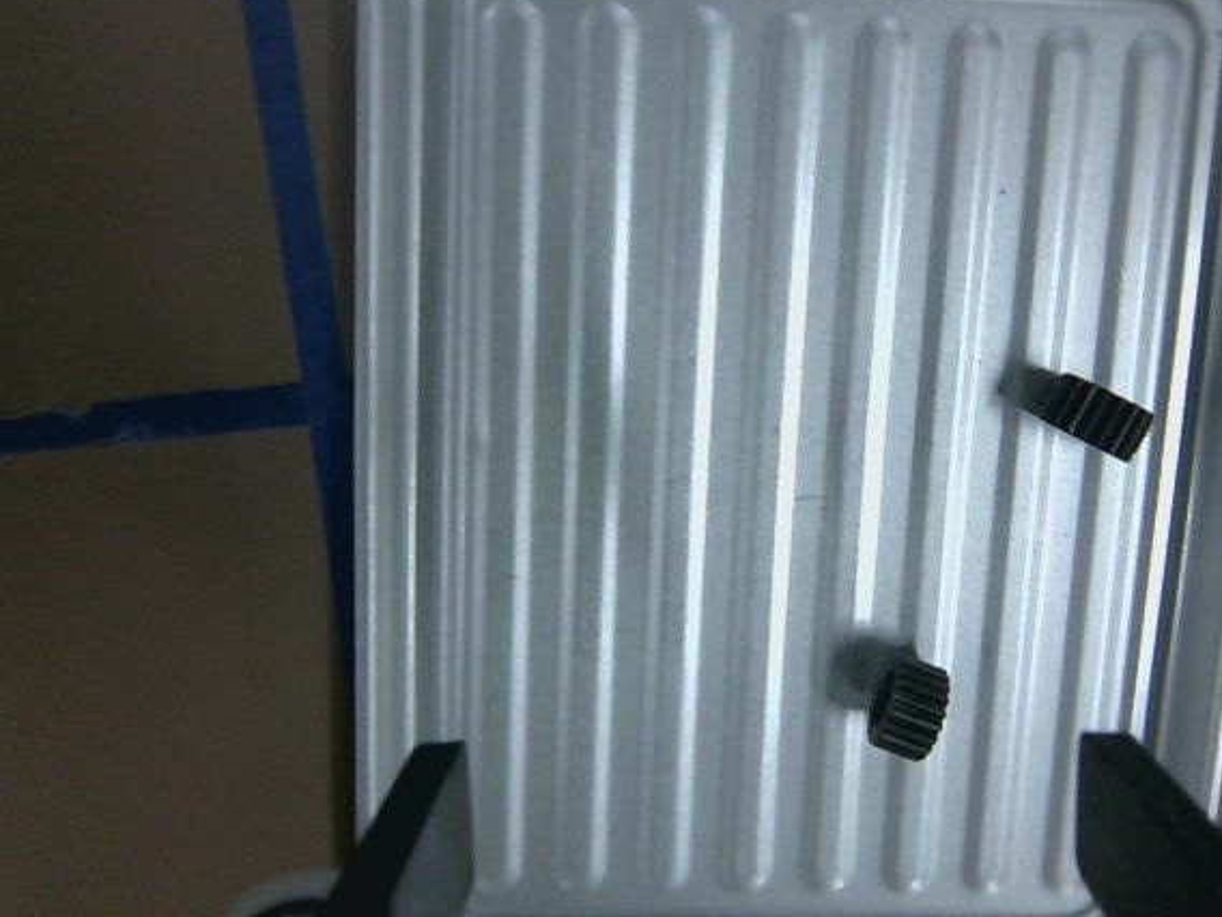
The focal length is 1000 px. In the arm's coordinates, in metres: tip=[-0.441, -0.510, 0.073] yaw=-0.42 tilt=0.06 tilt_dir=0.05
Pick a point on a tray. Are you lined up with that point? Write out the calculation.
Tray: at (747, 175)
Going straight down, the gripper lands at: (727, 616)
Gap right in the image ≈ 0.006 m
Gap up in the image ≈ 0.101 m
Image right, in the arm's axes = (cos(yaw), sin(yaw)) = (cos(-0.42), sin(-0.42)) = (0.913, -0.408)
Image up, in the arm's axes = (-sin(yaw), cos(yaw)) = (0.408, 0.913)
Move = gap right × image right + gap up × image up = 0.006 × (0.913, -0.408) + 0.101 × (0.408, 0.913) = (0.047, 0.090) m
Target = tip + move = (-0.441, -0.510) + (0.047, 0.090) = (-0.394, -0.420) m
Distance to move = √(0.047² + 0.090²) = 0.102 m
Lined up (within 0.02 m)? 0.102 ≥ 0.02, so no
